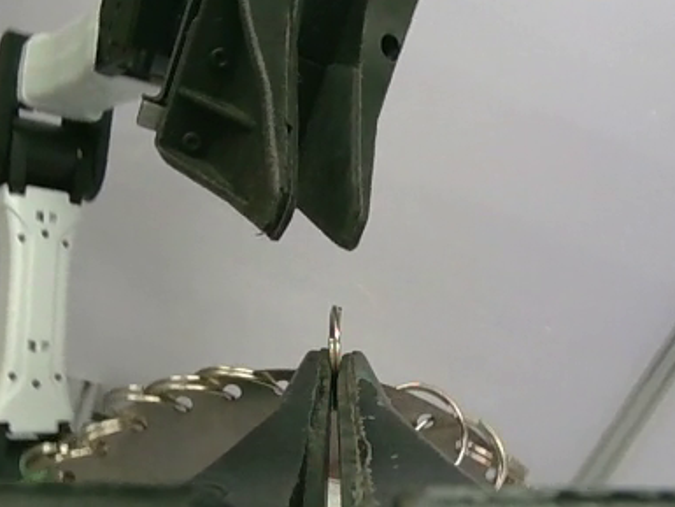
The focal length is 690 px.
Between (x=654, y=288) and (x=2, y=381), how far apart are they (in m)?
0.80

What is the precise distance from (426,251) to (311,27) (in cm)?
63.3

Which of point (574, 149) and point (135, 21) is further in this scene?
point (574, 149)

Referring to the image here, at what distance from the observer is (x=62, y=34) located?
0.47 metres

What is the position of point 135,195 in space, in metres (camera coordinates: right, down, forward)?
(-0.230, -0.066, 0.787)

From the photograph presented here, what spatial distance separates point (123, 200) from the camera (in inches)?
31.01

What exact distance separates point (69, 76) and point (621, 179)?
0.67 meters

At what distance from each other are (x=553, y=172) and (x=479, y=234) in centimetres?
11.6

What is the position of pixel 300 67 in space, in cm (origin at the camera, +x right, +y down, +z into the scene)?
(-1.3, -6.7, 25.0)

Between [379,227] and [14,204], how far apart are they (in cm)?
43.4

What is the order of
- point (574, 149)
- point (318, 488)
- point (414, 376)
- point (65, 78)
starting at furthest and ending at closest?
point (414, 376) → point (574, 149) → point (65, 78) → point (318, 488)

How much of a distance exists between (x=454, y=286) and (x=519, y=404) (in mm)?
220

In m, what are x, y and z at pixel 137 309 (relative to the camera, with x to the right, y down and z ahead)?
(-0.244, 0.069, 0.838)

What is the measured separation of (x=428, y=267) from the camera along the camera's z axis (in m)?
0.87

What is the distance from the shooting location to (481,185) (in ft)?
2.75

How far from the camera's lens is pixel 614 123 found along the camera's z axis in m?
0.83

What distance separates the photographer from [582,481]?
1030mm

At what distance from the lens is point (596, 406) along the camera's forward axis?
0.99m

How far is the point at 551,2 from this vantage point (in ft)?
2.52

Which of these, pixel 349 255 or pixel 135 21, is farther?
pixel 349 255

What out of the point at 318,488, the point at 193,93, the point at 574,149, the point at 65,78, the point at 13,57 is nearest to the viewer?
the point at 318,488

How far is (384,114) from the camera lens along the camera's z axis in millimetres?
790

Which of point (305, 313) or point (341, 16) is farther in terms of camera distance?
point (305, 313)
